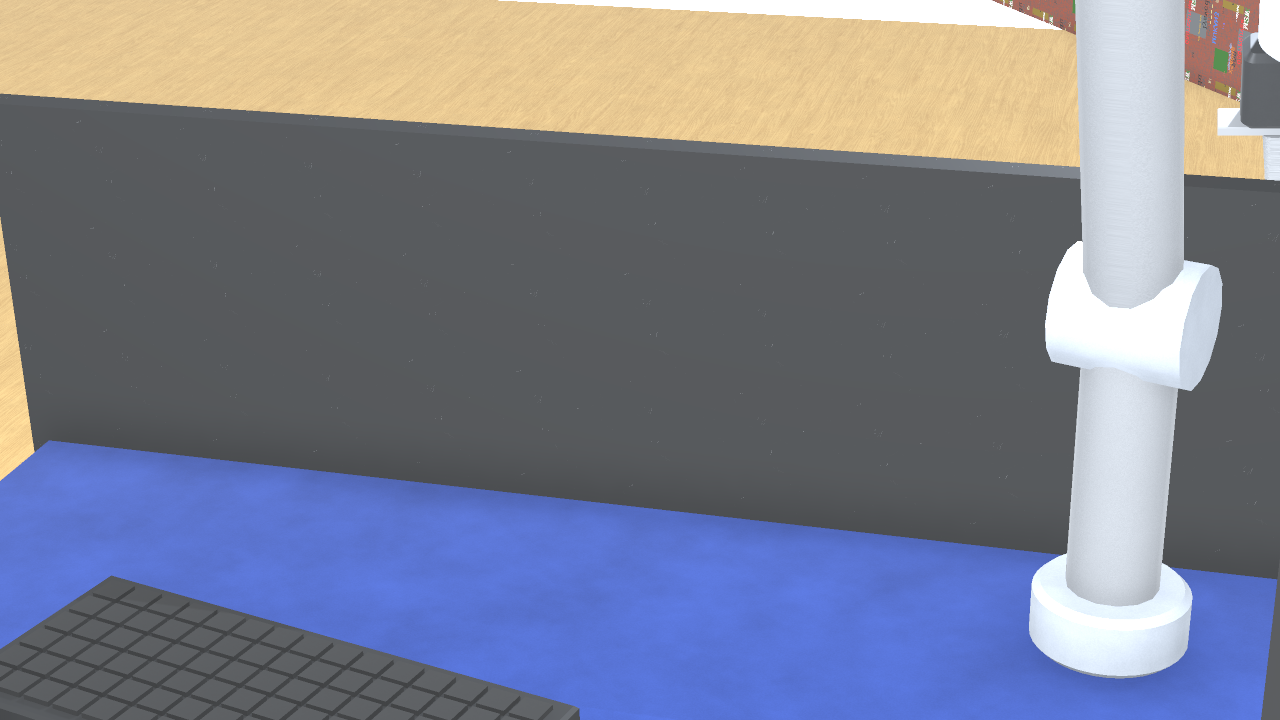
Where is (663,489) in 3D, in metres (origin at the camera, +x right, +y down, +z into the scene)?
(0.014, 0.077, 1.276)

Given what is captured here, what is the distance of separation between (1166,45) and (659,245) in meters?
0.353

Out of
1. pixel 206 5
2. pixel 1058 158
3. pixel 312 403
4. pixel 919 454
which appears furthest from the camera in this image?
pixel 206 5

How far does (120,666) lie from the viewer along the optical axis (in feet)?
3.599

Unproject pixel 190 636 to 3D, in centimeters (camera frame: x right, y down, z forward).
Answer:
(-23.7, 14.6, 112.3)

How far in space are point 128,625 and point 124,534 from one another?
0.458 feet

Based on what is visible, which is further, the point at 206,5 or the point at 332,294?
the point at 206,5

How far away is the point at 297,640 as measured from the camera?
1.120m

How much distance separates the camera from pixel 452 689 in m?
1.071

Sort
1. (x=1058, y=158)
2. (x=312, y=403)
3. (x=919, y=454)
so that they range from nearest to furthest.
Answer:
(x=919, y=454), (x=312, y=403), (x=1058, y=158)

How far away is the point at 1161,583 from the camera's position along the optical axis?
1.121 metres

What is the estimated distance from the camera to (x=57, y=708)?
3.496 feet

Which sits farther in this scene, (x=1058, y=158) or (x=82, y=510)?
(x=1058, y=158)

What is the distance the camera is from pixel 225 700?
1.066m

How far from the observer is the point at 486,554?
1235 mm

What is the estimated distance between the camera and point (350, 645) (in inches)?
44.01

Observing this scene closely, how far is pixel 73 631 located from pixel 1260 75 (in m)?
0.748

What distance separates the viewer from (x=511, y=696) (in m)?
1.065

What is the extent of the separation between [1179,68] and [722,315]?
0.340m

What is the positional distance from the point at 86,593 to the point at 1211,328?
616 millimetres

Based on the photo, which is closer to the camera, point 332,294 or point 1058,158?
point 332,294

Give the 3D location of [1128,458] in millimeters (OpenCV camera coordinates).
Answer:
(244, 49, 1066)

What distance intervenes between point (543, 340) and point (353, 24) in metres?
4.152
